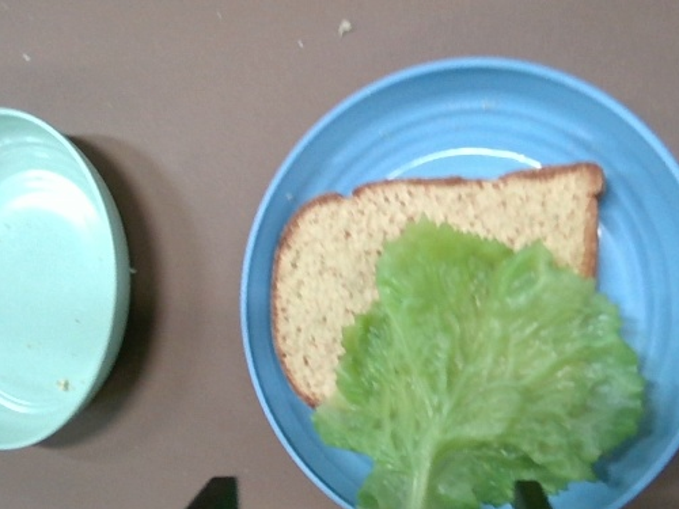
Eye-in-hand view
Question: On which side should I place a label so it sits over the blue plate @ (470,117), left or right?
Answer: right

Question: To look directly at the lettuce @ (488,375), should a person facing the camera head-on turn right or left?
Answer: left

